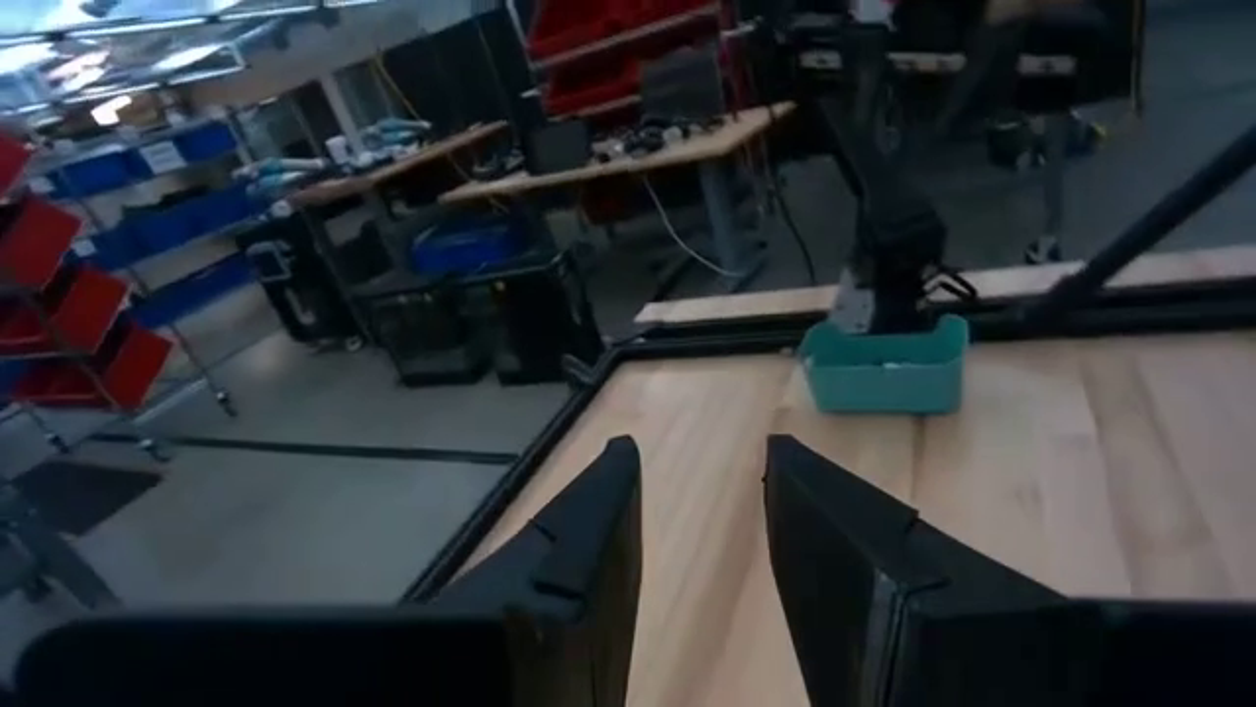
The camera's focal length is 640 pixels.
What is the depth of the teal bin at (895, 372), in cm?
58.0
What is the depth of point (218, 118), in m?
4.260
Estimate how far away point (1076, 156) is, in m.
3.319
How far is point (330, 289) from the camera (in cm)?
404.1
